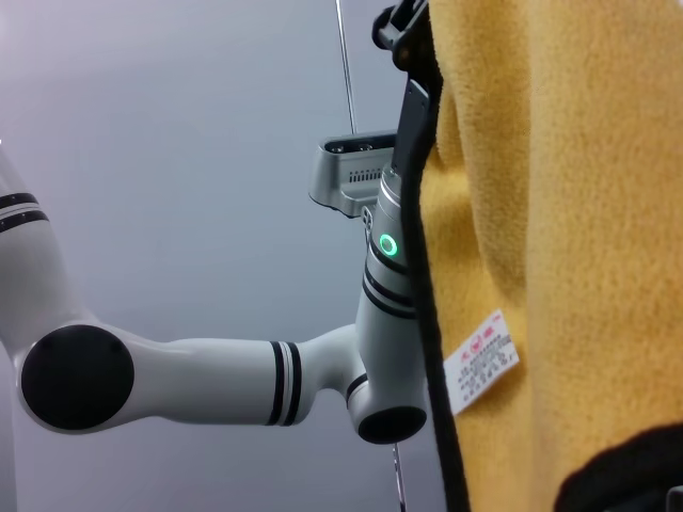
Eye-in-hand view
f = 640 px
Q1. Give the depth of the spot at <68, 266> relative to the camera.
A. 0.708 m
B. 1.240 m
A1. A

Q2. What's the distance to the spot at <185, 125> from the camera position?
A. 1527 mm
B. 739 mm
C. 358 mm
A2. B

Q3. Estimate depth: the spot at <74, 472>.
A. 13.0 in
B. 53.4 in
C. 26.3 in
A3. C

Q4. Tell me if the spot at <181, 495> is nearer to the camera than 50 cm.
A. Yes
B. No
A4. B

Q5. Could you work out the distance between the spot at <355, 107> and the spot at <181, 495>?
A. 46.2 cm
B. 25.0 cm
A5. A

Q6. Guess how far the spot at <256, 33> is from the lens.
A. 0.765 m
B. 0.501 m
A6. A

